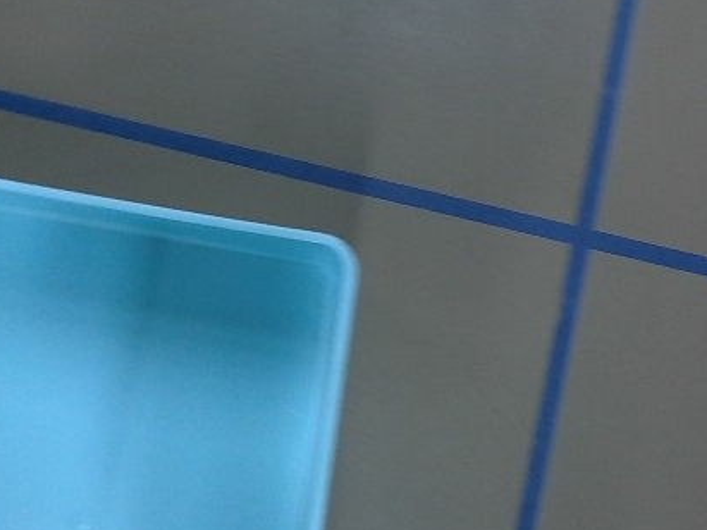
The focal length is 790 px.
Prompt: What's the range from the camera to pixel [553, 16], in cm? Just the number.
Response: 42.8

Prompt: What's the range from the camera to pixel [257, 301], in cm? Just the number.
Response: 42.2

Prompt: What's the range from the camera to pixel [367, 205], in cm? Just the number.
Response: 43.2

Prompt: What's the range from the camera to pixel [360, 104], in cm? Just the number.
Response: 43.6

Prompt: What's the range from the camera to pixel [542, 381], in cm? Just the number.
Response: 42.0

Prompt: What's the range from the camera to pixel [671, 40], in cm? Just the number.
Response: 42.2

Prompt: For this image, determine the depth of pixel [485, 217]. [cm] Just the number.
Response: 42.7

